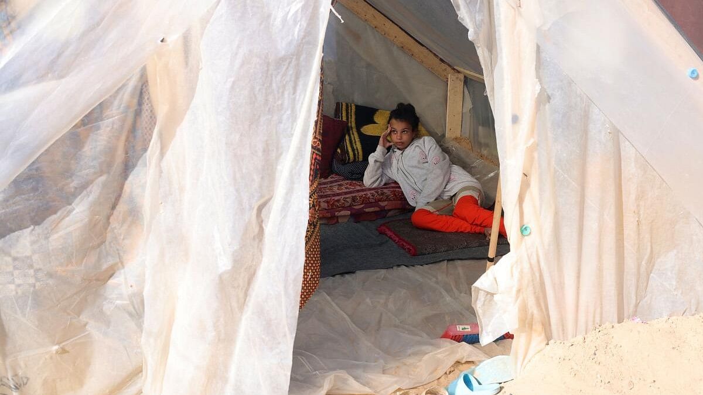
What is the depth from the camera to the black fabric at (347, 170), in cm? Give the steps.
Edges: (331, 167), (365, 169)
Actual span across the line of sight ~ 24.6 cm
Apparent span = sqrt((365 - 331)**2 + (169 - 167)**2) = 34 px
Focal length ~ 650 px
Distance = focal length * actual span / apparent span = 650 * 24.6 / 34 = 470.3 cm
